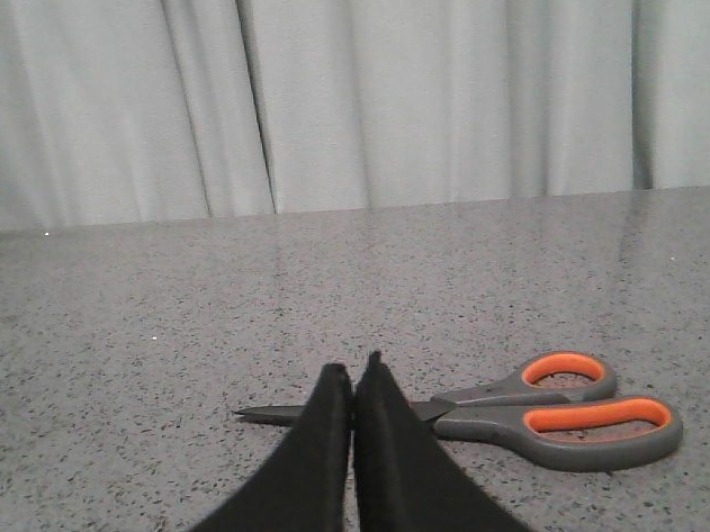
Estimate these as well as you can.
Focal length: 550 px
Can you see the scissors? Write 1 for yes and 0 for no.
1
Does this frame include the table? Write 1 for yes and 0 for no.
1
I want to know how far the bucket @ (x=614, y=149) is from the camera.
I don't see a bucket.
